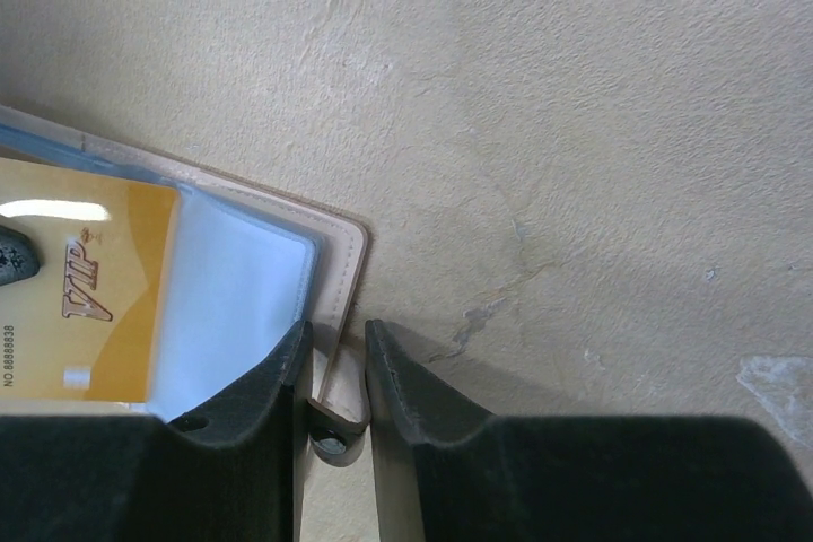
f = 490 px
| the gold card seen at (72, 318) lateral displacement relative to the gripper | Left by 3.4 in |
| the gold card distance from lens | 6.3 in |
